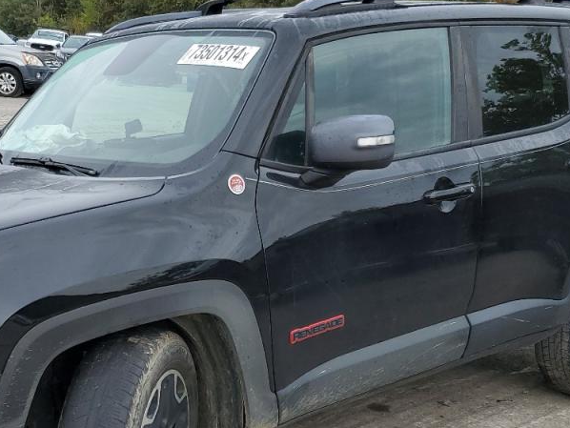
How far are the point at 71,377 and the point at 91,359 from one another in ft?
0.57

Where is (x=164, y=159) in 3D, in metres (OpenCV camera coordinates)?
(-0.42, -0.19, 3.43)

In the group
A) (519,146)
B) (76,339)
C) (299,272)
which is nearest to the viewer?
(76,339)

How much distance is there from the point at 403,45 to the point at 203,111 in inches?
36.6

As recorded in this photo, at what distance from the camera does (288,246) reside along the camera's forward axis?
11.1ft

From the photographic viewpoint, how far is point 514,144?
4322mm

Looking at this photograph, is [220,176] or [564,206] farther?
[564,206]

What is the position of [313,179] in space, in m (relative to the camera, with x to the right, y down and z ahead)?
(0.10, -0.12, 3.47)

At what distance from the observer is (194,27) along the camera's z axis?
403cm

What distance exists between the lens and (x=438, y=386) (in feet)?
16.8

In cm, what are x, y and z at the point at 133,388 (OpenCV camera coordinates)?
(-45, 52, 289)

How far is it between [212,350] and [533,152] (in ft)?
6.04

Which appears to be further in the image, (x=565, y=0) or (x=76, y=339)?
(x=565, y=0)

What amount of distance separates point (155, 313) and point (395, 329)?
1.17 m

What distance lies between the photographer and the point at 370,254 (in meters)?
3.65

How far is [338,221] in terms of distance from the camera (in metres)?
3.54

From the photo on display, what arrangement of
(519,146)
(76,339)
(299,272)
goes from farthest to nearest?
(519,146) → (299,272) → (76,339)

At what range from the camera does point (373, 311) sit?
3685 mm

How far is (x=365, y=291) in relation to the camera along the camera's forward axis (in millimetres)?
3641

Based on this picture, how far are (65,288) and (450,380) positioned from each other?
9.71 feet

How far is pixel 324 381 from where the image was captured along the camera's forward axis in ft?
11.6

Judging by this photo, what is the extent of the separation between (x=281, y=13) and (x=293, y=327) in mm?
1208

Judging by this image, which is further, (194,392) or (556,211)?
(556,211)
